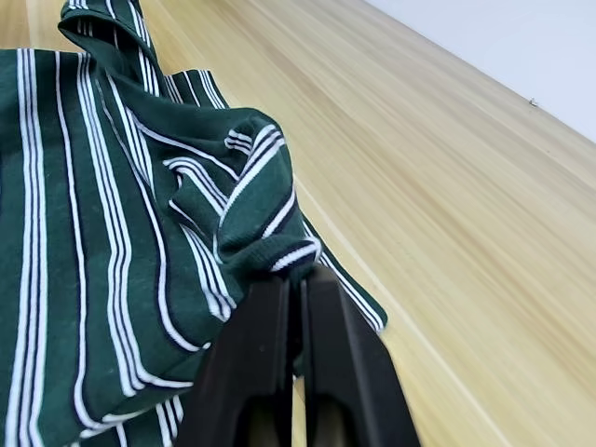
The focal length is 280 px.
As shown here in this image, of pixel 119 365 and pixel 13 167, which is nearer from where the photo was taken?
pixel 119 365

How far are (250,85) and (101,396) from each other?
32.7 cm

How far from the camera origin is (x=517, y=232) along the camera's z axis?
0.899 ft

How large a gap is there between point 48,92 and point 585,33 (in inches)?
28.67

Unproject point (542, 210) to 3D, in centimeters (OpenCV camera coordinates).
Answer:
(26.7, -3.3, 31.0)

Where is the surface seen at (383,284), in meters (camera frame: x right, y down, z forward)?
(0.059, 0.030, 0.199)

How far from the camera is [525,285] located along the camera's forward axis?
0.232 meters

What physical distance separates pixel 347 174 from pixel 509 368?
7.48 inches

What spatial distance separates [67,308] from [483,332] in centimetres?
24.5

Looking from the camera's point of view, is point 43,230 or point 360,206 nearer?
point 43,230

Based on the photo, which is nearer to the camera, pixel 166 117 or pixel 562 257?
pixel 166 117

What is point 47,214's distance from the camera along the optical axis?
6.30 inches

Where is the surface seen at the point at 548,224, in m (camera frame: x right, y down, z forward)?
(0.260, -0.017, 0.295)

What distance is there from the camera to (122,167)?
7.40 inches

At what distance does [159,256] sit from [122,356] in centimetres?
5.3

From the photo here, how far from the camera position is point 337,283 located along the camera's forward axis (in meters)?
0.077

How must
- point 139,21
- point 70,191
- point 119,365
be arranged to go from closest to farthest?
point 119,365 < point 70,191 < point 139,21

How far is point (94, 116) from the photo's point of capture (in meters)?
0.209

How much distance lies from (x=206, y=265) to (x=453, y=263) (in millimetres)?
191

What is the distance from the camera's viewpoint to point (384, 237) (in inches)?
8.99

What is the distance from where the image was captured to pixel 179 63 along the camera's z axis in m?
0.321

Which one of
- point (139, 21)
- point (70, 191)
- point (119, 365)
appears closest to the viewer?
point (119, 365)

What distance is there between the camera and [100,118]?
0.209 m
